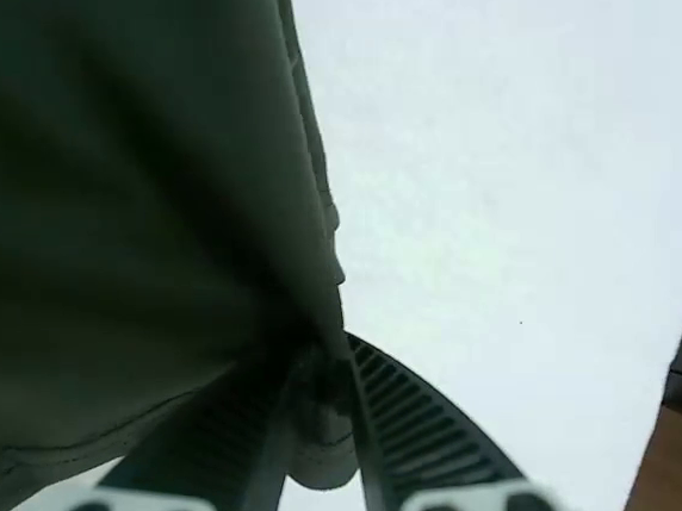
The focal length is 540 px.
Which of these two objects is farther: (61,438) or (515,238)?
(515,238)

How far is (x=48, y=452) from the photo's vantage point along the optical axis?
14.7 cm

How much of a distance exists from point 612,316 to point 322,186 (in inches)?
6.02

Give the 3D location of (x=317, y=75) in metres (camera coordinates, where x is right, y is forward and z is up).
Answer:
(-0.007, 0.170, 0.056)

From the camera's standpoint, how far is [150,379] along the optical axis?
151 millimetres

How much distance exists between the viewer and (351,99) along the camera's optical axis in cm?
17.6

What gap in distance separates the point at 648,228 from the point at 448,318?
0.11 m

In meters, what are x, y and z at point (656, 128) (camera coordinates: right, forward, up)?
(0.135, 0.228, 0.055)

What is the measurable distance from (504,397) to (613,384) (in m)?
0.06

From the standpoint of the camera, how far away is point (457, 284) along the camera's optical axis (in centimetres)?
20.6

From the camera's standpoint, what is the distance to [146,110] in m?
0.14

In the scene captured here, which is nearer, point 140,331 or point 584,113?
point 140,331

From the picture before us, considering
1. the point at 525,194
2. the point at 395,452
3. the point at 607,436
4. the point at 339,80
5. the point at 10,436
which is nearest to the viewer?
the point at 395,452

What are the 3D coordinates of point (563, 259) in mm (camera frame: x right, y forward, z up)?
(93, 224, -2)

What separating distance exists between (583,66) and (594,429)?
0.16 m

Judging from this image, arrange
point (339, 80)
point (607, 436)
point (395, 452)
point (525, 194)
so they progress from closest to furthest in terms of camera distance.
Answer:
point (395, 452) → point (339, 80) → point (525, 194) → point (607, 436)

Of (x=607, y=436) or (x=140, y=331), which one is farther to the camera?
(x=607, y=436)

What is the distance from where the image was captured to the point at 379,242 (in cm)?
19.0

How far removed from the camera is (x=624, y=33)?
21.1 cm

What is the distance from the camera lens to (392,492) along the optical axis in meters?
0.08

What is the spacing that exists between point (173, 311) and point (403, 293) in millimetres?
83

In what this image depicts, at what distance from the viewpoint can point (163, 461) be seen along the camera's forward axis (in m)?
0.09

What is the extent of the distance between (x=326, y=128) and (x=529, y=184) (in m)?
0.09
